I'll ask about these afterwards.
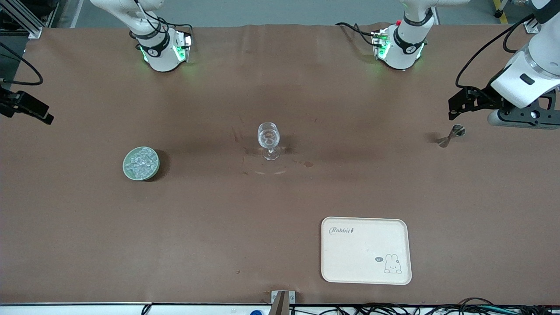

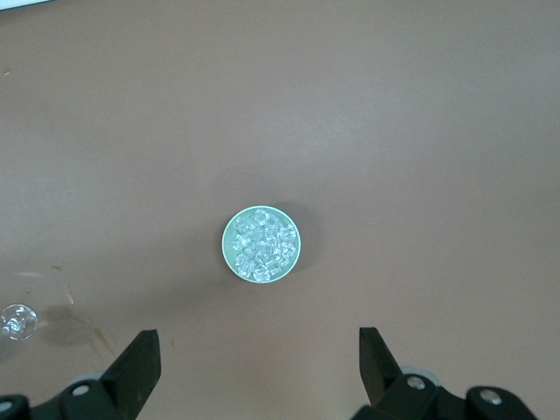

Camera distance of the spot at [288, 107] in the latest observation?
23.7in

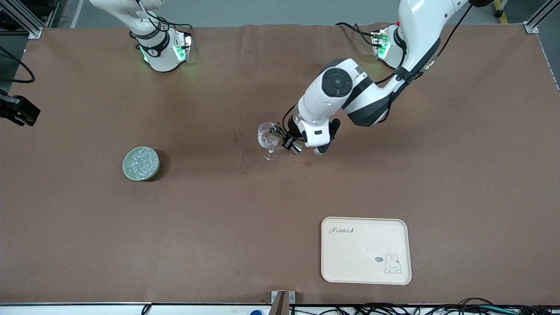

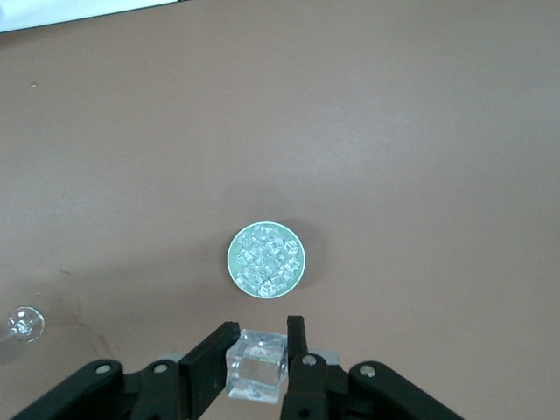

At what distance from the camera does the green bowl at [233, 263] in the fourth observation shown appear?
23.6in

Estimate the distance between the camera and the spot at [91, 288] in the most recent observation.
25.5in

